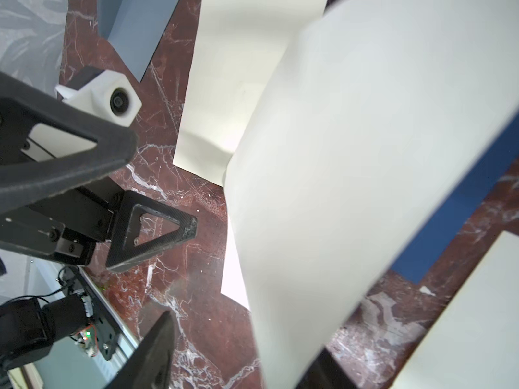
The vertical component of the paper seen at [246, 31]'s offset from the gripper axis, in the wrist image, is 0.129m up.
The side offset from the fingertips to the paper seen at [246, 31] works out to 0.015m right.
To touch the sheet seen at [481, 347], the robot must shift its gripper 0.167m right, 0.061m down and 0.027m forward.
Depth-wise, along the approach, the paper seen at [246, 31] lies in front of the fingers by 0.210m.
